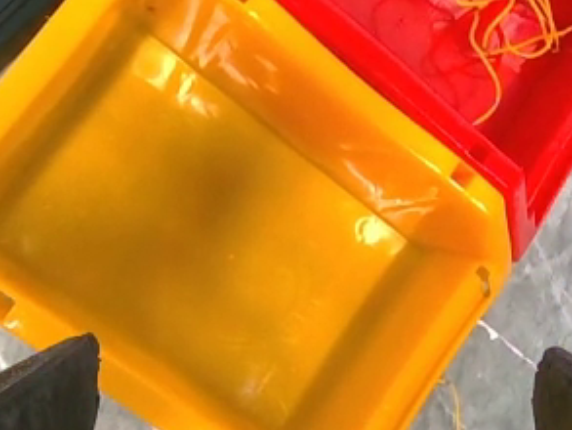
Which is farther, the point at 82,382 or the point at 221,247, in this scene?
the point at 221,247

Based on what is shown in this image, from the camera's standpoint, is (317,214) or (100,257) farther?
(317,214)

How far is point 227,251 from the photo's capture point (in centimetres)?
30.0

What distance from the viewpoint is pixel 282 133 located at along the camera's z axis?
11.90 inches

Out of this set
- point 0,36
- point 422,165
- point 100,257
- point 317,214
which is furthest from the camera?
point 317,214

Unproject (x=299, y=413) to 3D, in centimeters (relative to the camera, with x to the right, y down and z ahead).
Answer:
(0.6, 7.9, 30.0)

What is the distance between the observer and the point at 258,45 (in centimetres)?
24.2

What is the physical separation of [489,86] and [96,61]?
0.163 metres

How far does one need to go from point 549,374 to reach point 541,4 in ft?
0.782

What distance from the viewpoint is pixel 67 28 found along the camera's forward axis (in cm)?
21.5

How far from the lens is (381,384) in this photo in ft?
0.896

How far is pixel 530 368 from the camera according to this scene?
0.332m

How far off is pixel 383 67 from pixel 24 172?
0.437 ft

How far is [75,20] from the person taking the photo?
8.51 inches

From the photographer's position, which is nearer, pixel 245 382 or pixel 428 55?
pixel 245 382

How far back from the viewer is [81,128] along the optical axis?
0.288 meters

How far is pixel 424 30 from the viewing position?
32.5 centimetres

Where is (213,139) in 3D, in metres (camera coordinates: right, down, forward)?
(-0.027, -0.028, 0.300)

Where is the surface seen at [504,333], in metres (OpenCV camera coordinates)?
(0.097, 0.052, 0.330)

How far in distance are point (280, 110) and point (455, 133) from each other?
0.069 meters

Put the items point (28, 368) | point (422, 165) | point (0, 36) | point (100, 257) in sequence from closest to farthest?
1. point (28, 368)
2. point (422, 165)
3. point (0, 36)
4. point (100, 257)

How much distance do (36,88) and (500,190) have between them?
0.144m

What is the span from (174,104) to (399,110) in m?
0.096
